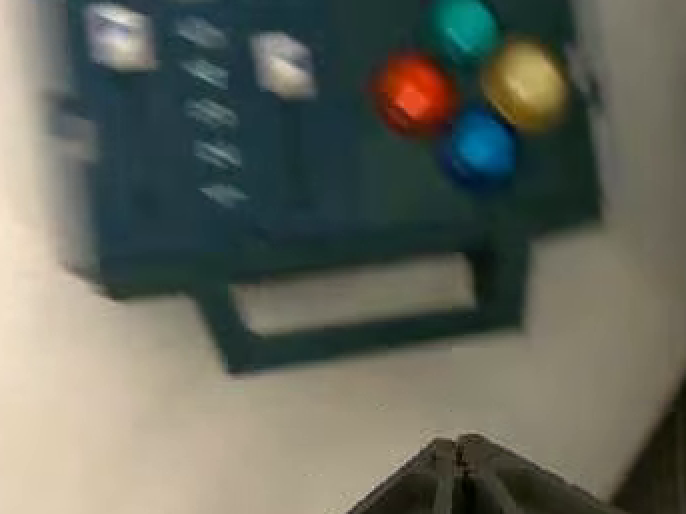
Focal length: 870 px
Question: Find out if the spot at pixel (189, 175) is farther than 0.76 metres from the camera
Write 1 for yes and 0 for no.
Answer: 0

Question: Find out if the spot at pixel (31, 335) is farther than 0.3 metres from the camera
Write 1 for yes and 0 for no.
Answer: 1

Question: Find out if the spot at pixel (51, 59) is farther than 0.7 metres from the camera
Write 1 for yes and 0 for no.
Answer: 0

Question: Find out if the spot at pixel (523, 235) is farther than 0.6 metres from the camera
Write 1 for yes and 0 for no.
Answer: 0

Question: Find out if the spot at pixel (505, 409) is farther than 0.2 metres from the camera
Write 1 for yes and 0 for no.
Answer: 1

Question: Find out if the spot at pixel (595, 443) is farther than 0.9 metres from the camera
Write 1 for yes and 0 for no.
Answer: 0

